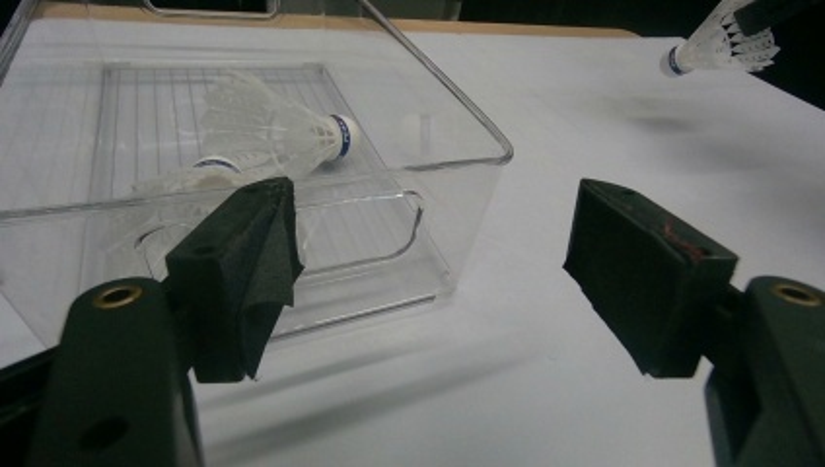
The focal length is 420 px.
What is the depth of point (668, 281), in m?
0.07
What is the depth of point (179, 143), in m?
0.25
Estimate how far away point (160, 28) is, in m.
0.35
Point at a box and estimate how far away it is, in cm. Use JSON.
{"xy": [113, 69], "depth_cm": 29.3}
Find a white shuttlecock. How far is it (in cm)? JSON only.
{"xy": [255, 123], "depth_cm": 20.7}
